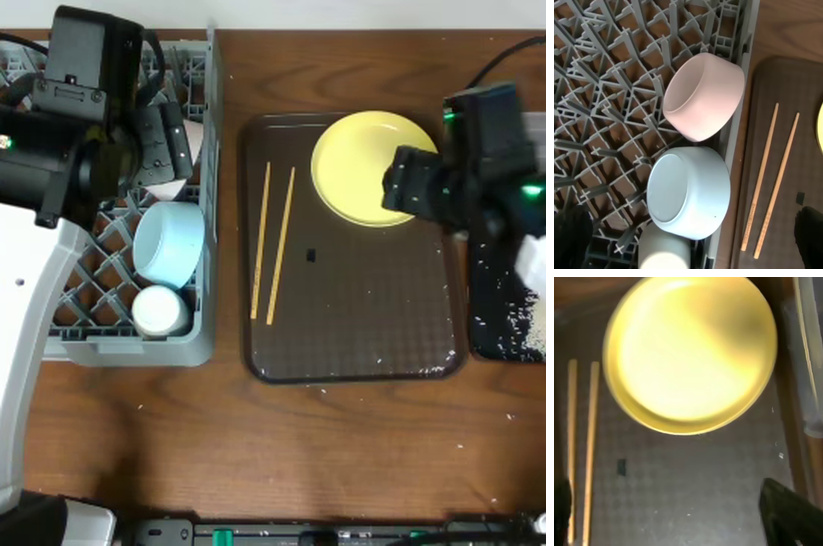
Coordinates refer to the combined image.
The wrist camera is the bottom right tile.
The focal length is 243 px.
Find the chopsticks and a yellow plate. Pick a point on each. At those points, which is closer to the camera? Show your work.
Chopsticks: at (590, 449), depth ≈ 30.7 cm
Yellow plate: at (691, 352), depth ≈ 27.4 cm
Compare the depths: 27.4 < 30.7
Closer: yellow plate
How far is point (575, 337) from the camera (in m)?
0.329
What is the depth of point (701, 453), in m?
0.265
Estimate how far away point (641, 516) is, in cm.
28.2
